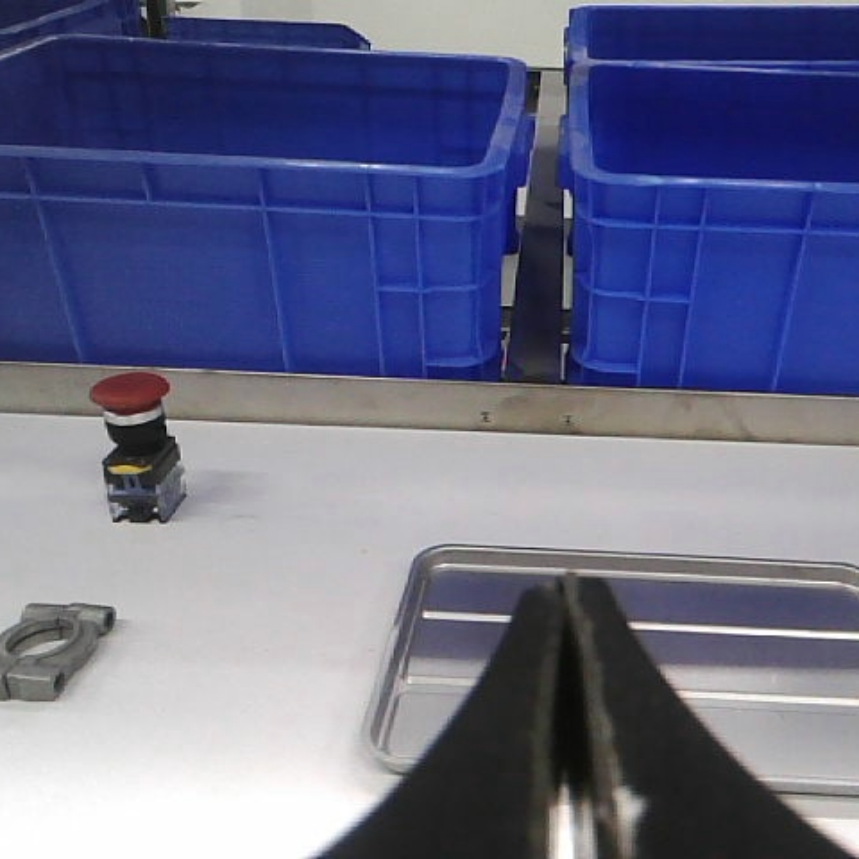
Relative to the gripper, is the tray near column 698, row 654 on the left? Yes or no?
no
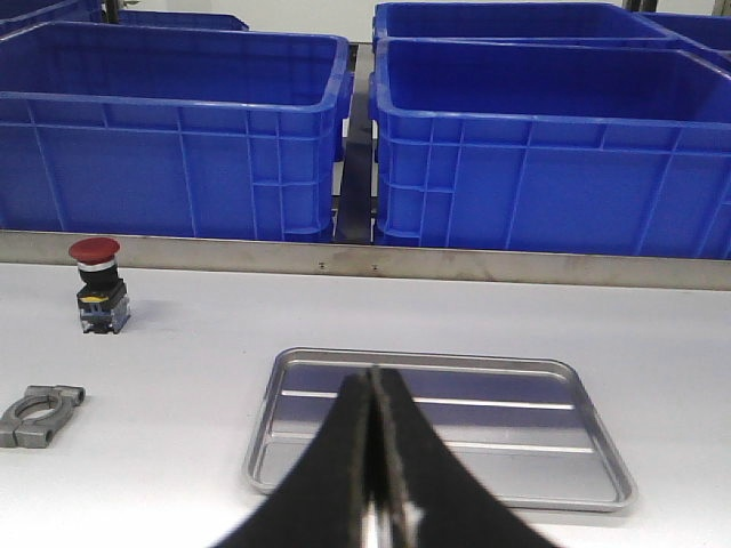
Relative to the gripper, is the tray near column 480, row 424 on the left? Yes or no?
no
